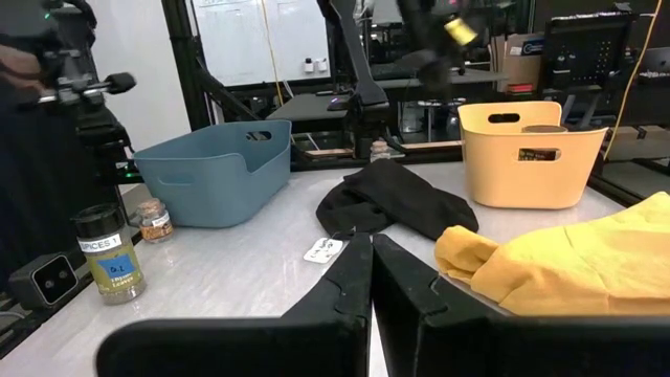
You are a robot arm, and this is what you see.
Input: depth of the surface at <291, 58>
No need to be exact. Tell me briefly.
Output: I'd say 125 inches.
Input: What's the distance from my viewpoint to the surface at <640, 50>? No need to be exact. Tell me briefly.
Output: 85 inches from the camera.
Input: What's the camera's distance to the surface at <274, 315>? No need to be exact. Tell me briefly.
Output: Estimated at 13 inches.
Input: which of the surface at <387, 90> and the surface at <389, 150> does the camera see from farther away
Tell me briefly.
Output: Farther: the surface at <387, 90>
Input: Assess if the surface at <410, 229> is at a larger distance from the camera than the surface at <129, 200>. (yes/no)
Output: No
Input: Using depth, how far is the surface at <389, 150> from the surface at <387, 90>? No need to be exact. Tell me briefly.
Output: Estimated: 16 inches.
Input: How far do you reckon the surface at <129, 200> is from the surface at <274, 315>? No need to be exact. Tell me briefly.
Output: I'd say 15 inches.
